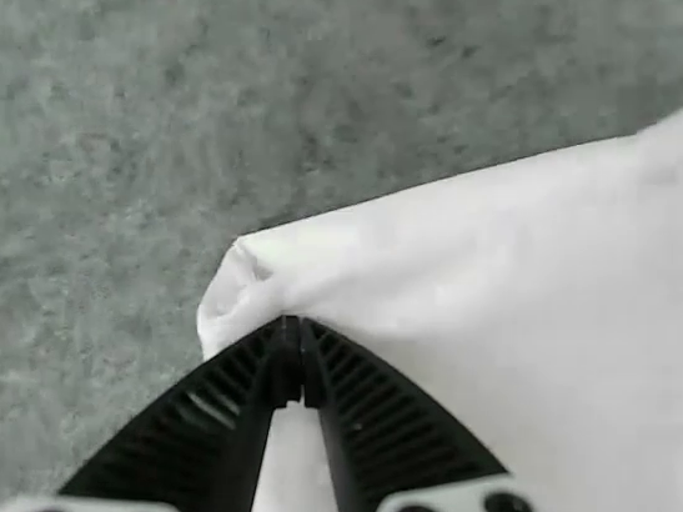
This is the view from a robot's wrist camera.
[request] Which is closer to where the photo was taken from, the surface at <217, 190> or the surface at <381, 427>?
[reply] the surface at <381, 427>
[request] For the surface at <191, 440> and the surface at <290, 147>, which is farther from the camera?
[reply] the surface at <290, 147>
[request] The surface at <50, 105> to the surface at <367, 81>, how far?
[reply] 7.3cm
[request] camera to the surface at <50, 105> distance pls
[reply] 12.8cm
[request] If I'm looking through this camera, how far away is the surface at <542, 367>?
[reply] 13.4cm
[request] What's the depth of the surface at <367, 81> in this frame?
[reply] 13.3cm
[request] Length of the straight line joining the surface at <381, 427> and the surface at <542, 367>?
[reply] 5.7cm
